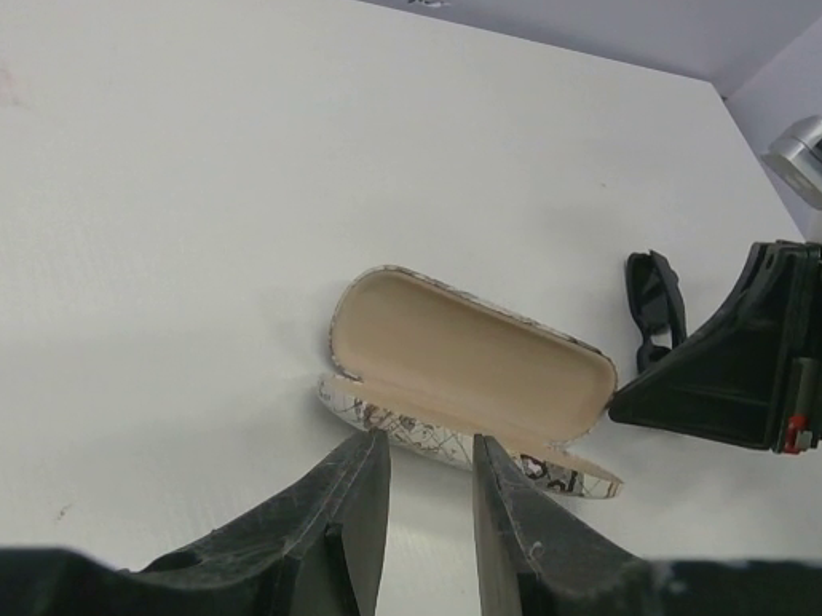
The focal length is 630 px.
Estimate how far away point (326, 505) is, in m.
0.096
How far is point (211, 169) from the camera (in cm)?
32.2
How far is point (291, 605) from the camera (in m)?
0.065
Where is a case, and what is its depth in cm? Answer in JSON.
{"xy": [442, 367], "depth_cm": 31.3}
